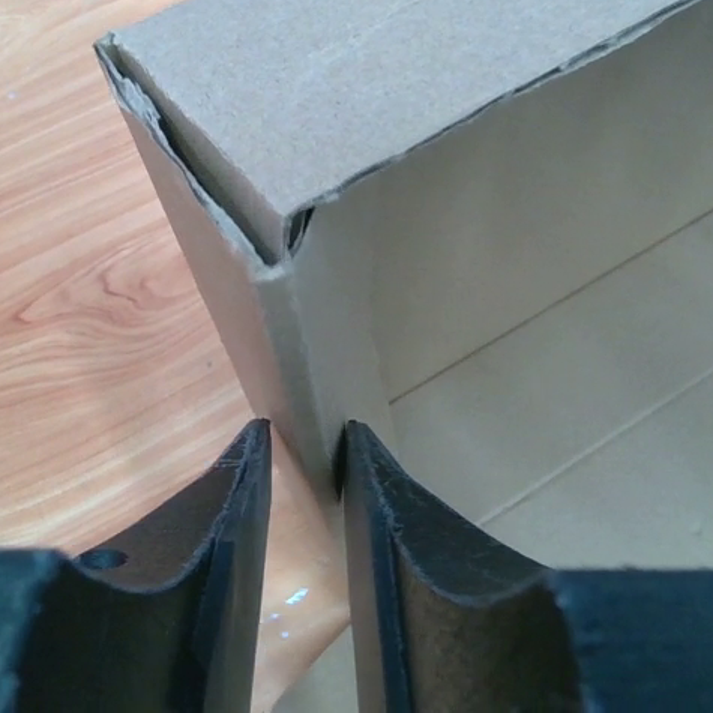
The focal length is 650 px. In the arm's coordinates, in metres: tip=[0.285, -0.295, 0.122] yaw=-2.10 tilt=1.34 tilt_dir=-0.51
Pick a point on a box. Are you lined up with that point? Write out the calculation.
Box: pixel (652, 203)
Going straight down, the gripper lands at: (305, 434)
Error right in the image: about 0.125 m
Error up in the image: about 0.109 m
Image right, in the arm's axes = (cos(yaw), sin(yaw)) = (cos(-2.10), sin(-2.10)) = (-0.505, -0.863)
Image up, in the arm's axes = (-sin(yaw), cos(yaw)) = (0.863, -0.505)
Move = error right * image right + error up * image up = 0.125 * (-0.505, -0.863) + 0.109 * (0.863, -0.505) = (0.031, -0.163) m
Goal = tip + move = (0.285, -0.295) + (0.031, -0.163) = (0.316, -0.458) m
Distance to move = sqrt(0.031^2 + (-0.163)^2) = 0.166 m
Lined up (within 0.02 m)? 0.166 >= 0.02, so no
